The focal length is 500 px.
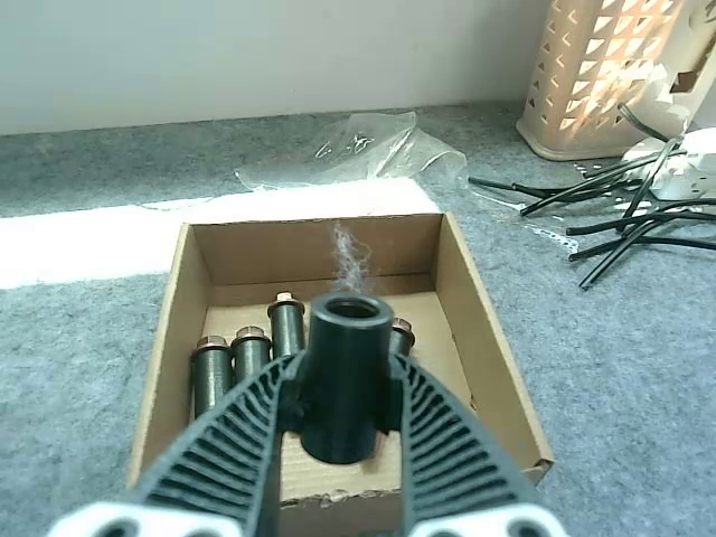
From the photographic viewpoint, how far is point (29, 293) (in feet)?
0.976

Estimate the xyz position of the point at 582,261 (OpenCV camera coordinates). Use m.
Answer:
(0.145, -0.006, 0.348)

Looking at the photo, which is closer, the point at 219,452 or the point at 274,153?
the point at 219,452

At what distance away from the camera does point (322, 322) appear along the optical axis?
108 millimetres

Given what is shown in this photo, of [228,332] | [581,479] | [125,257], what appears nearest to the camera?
[581,479]

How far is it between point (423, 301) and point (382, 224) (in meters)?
0.055

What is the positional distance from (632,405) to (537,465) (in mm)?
105

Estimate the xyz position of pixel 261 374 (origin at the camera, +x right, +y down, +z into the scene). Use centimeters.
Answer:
(-2.4, 2.3, 11.2)

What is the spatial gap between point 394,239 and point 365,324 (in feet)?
0.649

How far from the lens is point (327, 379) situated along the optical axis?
11.1cm

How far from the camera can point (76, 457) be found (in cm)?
22.9

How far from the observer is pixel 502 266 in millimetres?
338

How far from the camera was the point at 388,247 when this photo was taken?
30.5 centimetres

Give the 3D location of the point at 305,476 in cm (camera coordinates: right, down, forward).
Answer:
(-2.9, 9.3, 22.8)

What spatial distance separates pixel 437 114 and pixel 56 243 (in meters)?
0.342

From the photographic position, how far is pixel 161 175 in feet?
1.285

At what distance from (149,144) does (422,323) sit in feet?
0.928

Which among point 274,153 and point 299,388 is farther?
point 274,153

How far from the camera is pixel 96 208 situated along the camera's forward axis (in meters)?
0.357

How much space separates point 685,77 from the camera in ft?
1.353

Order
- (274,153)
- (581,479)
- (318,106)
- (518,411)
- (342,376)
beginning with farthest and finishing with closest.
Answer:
(318,106), (274,153), (581,479), (518,411), (342,376)

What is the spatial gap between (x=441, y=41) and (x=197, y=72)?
21.7 cm

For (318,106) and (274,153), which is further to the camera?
(318,106)
